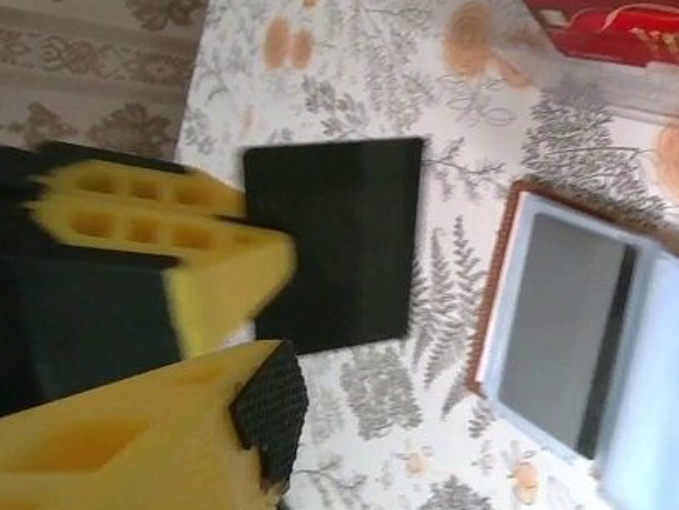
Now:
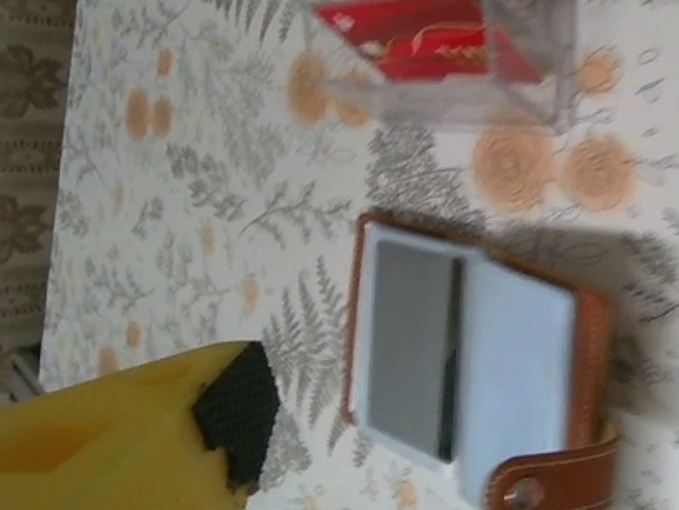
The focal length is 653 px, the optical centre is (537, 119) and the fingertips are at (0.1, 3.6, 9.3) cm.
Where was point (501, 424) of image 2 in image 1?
[670, 436]
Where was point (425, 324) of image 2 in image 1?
[582, 308]
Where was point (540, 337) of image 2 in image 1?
out of view
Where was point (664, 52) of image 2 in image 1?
out of view
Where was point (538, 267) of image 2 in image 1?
out of view
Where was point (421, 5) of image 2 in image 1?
out of view
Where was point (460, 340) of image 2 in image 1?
[623, 333]
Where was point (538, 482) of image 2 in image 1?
out of view
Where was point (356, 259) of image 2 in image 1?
[505, 226]
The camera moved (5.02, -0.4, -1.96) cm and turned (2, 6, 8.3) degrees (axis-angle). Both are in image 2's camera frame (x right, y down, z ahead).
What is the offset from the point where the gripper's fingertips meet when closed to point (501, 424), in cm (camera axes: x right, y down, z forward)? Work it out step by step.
Match in image 1: (670, 436)
Lens distortion: small
Without the rotation = (670, 436) rotated by (-2, -6, -8.3) degrees = (647, 440)
Disparity in x = 647 - 501 = 146 px
Pixels from centre = 647 - 537 = 110 px
Depth = (focal length * move right - pixels from centre * move ahead) / disparity = (653 * 5.02 - 110 * (-1.96)) / 146 = (3278.06 - (-215.6)) / 146 = 3493.66 / 146 = 23.9 cm
Right of the camera = (x - centre x) * depth / focal length = (501 - 537) * 23.9 / 653 = -1.3 cm
Down from the camera = (y - centre y) * depth / focal length = (424 - 119) * 23.9 / 653 = 11.2 cm
From the fingertips = (right, down, depth) - fingertips = (-1.3, 11.2, 23.9) - (0.1, 3.6, 9.3) = (-1.4, 7.6, 14.6) cm
Would closing now pinch that exact spot? no
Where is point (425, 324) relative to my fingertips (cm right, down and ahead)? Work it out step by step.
Match in image 1: (582, 308)
Lens distortion: small
Without the rotation = (582, 308) rotated by (-2, -6, -8.3) degrees = (543, 328)
Disparity in x = 543 - 425 = 118 px
Pixels from centre = 543 - 537 = 6 px
Depth = (focal length * move right - pixels from centre * move ahead) / disparity = (653 * 5.02 - 6 * (-1.96)) / 118 = (3278.06 - (-11.76)) / 118 = 3289.82 / 118 = 27.9 cm
Right of the camera = (x - centre x) * depth / focal length = (425 - 537) * 27.9 / 653 = -4.8 cm
Down from the camera = (y - centre y) * depth / focal length = (324 - 119) * 27.9 / 653 = 8.8 cm
From the fingertips = (right, down, depth) - fingertips = (-4.8, 8.8, 27.9) - (0.1, 3.6, 9.3) = (-4.9, 5.2, 18.6) cm
Would closing now pinch that exact spot? no
